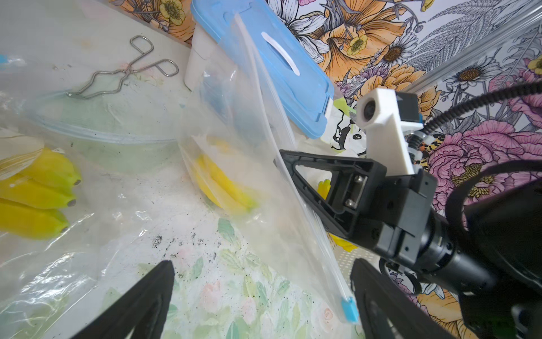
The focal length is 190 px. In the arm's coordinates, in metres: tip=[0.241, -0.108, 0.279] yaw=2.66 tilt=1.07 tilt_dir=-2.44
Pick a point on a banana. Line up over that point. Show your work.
Banana: pixel (48, 225)
Where the gripper would land: (163, 270)
Gap right in the picture ~ -0.133 m
Gap up in the picture ~ 0.040 m
Picture right, in the arm's axes = (cos(yaw), sin(yaw)) = (cos(2.66), sin(2.66)) = (-0.886, 0.463)
Picture up, in the arm's axes = (-sin(yaw), cos(yaw)) = (-0.463, -0.886)
Move = gap right * picture right + gap up * picture up = -0.133 * (-0.886, 0.463) + 0.040 * (-0.463, -0.886) = (0.099, -0.097) m
Goal = tip + move = (0.241, -0.108) + (0.099, -0.097) = (0.340, -0.205) m
Distance to move = sqrt(0.099**2 + (-0.097)**2) = 0.139 m
Lined up before the move (within 0.02 m)? 0.139 >= 0.02, so no
